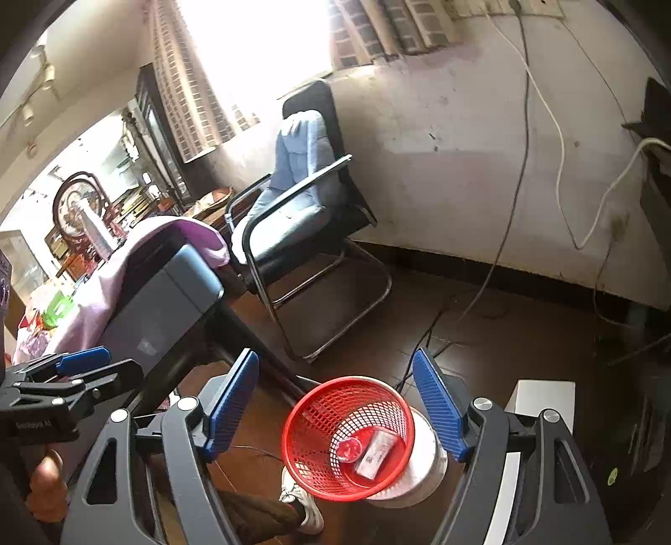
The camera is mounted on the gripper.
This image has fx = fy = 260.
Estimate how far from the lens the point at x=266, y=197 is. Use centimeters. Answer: 108.0
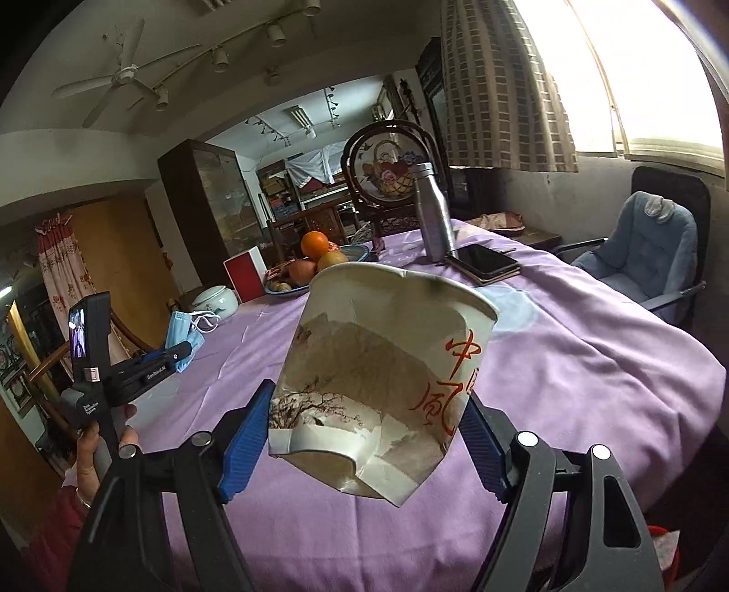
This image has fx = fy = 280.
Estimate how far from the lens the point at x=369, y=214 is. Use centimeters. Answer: 71.9
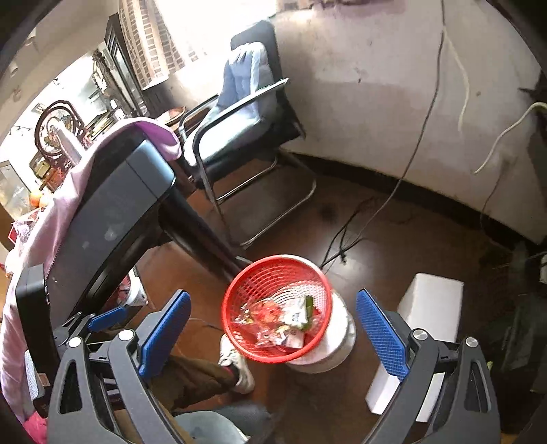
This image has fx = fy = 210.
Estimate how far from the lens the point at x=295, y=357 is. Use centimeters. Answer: 28.7
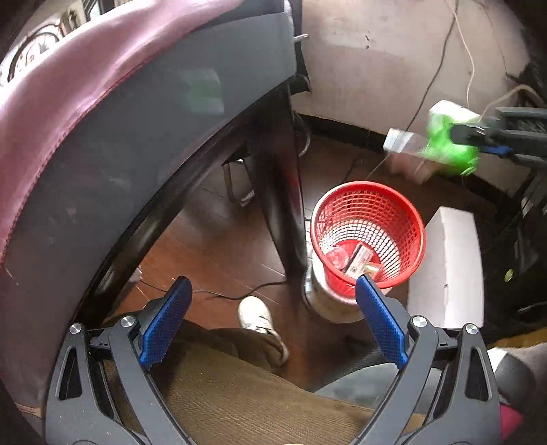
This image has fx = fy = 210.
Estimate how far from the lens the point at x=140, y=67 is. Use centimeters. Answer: 6.5
